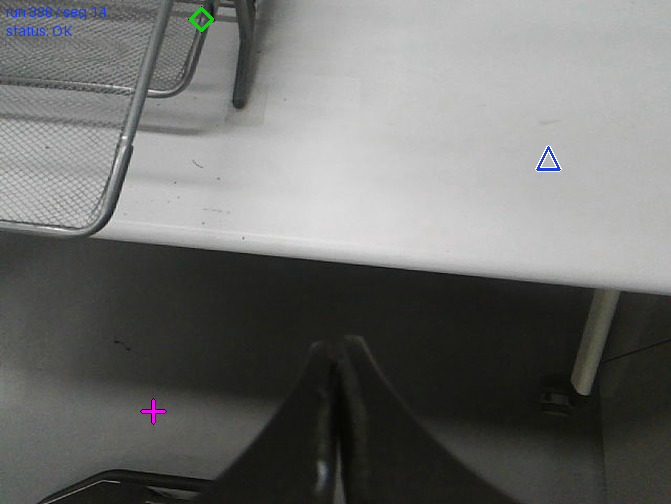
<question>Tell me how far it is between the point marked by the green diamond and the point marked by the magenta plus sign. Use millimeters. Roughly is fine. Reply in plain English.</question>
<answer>The point marked by the green diamond and the point marked by the magenta plus sign sit about 899 mm from each other.</answer>
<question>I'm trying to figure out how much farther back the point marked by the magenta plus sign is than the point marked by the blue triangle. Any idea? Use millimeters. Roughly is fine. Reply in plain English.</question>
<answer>The range offset of the point marked by the magenta plus sign beyond the point marked by the blue triangle is 656 mm.</answer>
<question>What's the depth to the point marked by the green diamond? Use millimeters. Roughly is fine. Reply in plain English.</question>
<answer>The distance between the lens and the point marked by the green diamond is 354 mm.</answer>
